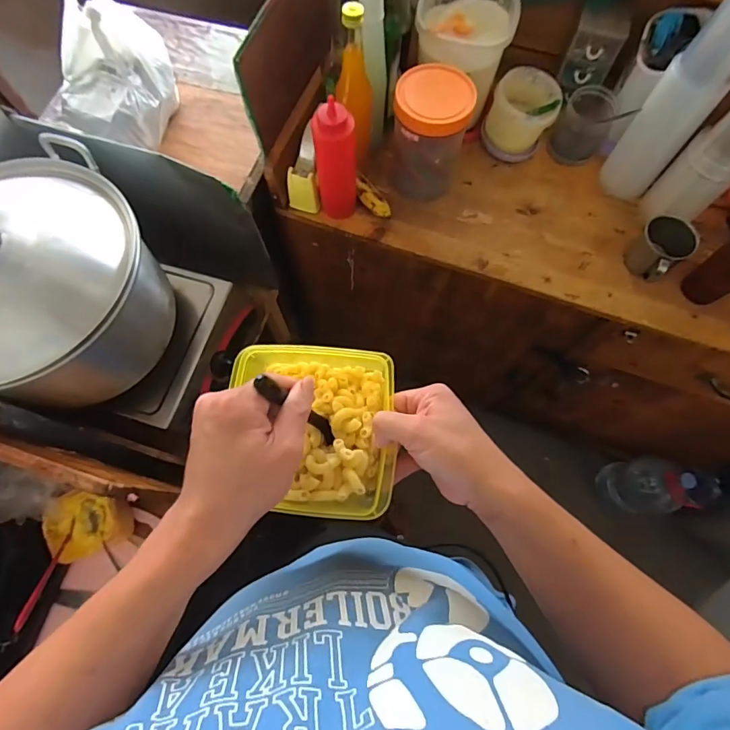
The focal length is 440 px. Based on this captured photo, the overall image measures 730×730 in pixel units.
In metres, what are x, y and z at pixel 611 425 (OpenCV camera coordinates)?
(0.640, 0.156, 1.138)

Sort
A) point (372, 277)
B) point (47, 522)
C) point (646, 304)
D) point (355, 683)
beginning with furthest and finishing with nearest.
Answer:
point (372, 277) → point (646, 304) → point (47, 522) → point (355, 683)

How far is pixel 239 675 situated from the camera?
26.6 cm

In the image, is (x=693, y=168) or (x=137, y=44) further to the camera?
(x=137, y=44)

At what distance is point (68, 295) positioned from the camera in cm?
52.7

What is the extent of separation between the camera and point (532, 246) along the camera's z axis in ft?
2.614

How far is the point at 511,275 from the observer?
30.47 inches

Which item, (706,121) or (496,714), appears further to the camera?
(706,121)

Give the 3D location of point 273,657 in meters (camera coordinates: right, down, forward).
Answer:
(-0.058, 0.188, 0.281)

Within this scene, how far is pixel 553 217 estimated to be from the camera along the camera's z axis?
0.819 meters

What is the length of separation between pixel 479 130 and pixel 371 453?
0.758 meters

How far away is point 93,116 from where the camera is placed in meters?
0.814

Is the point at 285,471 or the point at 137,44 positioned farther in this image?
the point at 137,44

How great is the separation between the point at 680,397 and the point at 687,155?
18.54 inches

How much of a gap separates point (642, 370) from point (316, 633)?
864 millimetres

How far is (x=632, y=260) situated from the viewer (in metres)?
0.784

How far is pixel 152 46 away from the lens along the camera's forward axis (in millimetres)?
855

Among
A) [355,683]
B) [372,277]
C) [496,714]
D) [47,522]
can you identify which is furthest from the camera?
[372,277]

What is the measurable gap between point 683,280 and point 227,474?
0.844 metres

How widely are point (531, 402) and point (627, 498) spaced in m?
0.444

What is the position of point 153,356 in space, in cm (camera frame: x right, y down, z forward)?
(-32.5, -1.3, 67.4)

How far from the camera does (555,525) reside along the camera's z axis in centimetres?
32.1

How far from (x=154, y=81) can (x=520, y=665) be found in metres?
1.062
